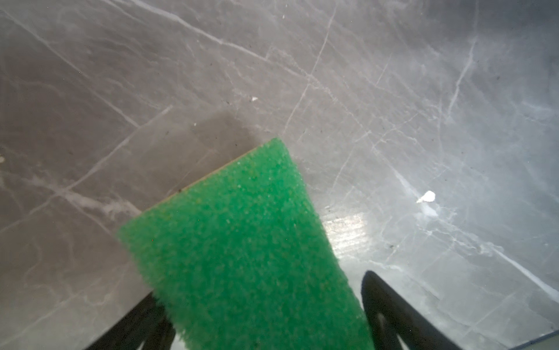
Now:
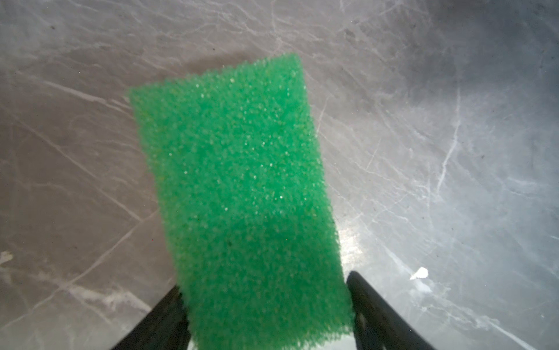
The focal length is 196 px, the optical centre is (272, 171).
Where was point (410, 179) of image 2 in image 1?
[422, 98]
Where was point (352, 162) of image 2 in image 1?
[361, 76]
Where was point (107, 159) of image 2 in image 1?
[100, 59]
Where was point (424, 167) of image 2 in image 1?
[437, 85]
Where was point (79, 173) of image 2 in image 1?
[70, 73]
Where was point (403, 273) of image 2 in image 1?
[410, 196]
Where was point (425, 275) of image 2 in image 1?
[432, 198]
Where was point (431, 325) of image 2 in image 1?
[435, 249]
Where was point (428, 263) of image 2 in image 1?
[436, 187]
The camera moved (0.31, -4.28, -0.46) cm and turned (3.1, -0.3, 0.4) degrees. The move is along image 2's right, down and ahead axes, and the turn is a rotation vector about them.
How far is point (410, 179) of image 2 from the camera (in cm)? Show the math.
Match in image 1: (422, 98)
Lens distortion: small
Without the rotation = (422, 98) rotated by (-3.1, 0.3, -0.4) degrees = (420, 109)
Parallax in y = 109 − 179 = -70 px
Pixels from centre = 109 − 171 = -62 px
Depth = (focal length × move down − pixels from centre × move ahead) ÷ parallax = (196 × (-4.28) − (-62) × (-0.46)) ÷ (-70) = (-838.88 − 28.52) ÷ (-70) = -867.4 ÷ (-70) = 12.4 cm
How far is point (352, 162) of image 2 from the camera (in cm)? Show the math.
Match in image 1: (361, 76)
Lens distortion: small, but non-square pixels can throw off triangulation
Depth by eye ≈ 12.7 cm
